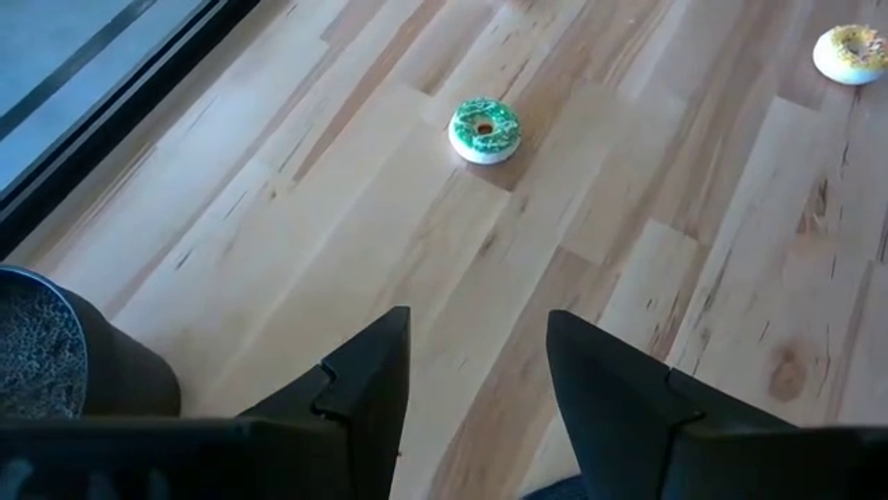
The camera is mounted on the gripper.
Question: For the green-iced donut, the stationary target, which direction must the dark pot at pixel x=131, y=382 be moved horizontally in the image?
Answer: Right

Question: is the green-iced donut narrow enough for a gripper opening of 7 cm? Return a boolean.
Answer: True

Question: Hey, can you tell me whether the dark pot at pixel x=131, y=382 is closer to the camera or farther from it than the green-iced donut?
Answer: Closer

Question: To put the dark pot at pixel x=131, y=382 at the green-iced donut, which way in the frame must it move? Answer with up or down.
Answer: Up

